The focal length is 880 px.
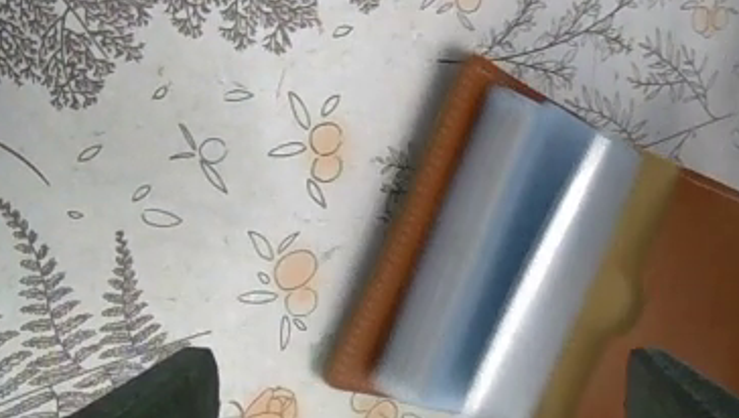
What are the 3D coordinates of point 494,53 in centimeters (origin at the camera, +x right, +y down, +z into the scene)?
(3.7, -4.6, 25.8)

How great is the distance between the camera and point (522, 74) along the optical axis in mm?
266

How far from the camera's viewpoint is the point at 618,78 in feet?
0.943

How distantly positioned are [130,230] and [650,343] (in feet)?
0.579

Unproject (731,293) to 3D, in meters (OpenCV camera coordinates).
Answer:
(0.123, 0.029, 0.287)

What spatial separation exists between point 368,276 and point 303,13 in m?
0.076

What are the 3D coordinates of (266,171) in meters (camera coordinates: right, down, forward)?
(-0.026, -0.010, 0.230)

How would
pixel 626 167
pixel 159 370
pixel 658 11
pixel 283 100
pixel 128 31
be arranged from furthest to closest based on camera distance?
pixel 658 11 → pixel 626 167 → pixel 283 100 → pixel 128 31 → pixel 159 370

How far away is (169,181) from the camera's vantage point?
0.715ft

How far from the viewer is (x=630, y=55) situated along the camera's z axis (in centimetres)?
28.8

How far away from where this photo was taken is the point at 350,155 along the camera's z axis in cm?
24.2

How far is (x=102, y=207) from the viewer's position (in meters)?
0.211

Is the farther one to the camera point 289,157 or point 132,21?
point 289,157

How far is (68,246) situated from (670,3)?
20.6 centimetres

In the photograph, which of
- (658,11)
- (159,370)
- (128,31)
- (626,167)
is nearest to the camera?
(159,370)

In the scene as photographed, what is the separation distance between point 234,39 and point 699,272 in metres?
0.171

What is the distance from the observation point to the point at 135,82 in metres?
0.208

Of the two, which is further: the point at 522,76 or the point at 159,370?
the point at 522,76

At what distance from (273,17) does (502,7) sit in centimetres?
7.3

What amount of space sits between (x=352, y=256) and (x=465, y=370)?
0.046 metres

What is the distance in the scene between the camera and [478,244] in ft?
0.797

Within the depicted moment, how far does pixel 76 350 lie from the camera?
216 mm

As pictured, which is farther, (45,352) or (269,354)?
(269,354)
